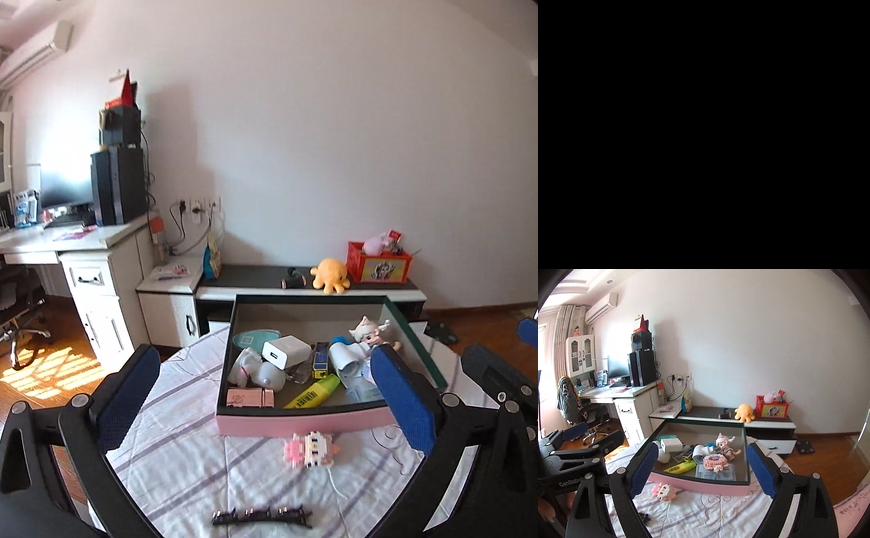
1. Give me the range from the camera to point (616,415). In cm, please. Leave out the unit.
195.9
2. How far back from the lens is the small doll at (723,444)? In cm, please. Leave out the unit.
33.9
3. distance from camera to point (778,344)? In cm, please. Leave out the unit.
104.0
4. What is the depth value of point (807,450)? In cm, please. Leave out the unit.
111.0
